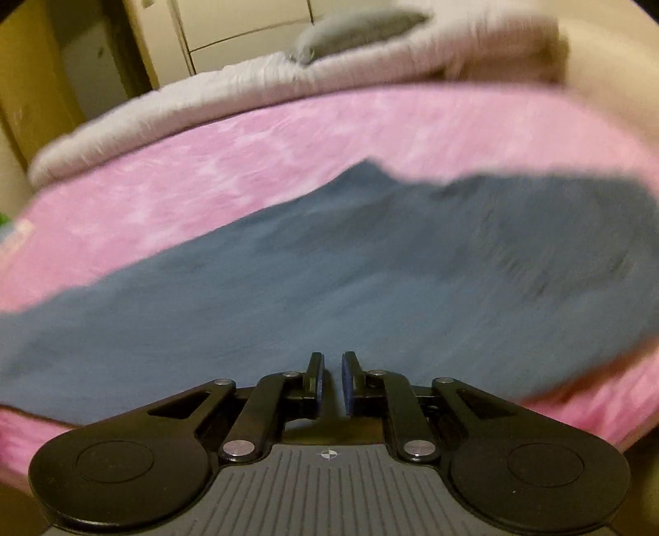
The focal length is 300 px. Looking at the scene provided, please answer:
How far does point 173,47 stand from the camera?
1437mm

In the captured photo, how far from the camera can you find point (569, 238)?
0.191 metres

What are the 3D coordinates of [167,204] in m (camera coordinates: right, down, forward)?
(-0.253, -0.127, 0.433)

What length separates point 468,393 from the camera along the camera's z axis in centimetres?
7.9

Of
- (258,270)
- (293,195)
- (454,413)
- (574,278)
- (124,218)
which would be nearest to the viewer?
(454,413)

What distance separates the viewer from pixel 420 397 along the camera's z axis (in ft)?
0.275

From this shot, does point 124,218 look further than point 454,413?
Yes

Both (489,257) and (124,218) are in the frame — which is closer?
(489,257)

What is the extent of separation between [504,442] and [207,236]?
0.306 m

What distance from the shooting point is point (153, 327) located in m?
0.232

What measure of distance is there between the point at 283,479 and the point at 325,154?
46.4cm

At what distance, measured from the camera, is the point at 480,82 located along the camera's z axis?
2.168 feet

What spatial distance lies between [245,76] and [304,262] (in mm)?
711

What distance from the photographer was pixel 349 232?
0.260m

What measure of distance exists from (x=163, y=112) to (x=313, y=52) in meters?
0.440

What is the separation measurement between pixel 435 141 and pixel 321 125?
0.743 ft

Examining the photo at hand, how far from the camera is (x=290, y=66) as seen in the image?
0.663 metres

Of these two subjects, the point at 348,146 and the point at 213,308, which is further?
the point at 348,146

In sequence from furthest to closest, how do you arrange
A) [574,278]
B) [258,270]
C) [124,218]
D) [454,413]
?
[124,218] → [258,270] → [574,278] → [454,413]

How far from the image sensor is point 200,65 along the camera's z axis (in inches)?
63.14

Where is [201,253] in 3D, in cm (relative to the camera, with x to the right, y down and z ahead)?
(-12.2, -3.0, 28.2)

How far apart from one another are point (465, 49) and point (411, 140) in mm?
502

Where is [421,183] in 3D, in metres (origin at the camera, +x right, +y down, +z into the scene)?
(0.096, -0.102, 0.289)
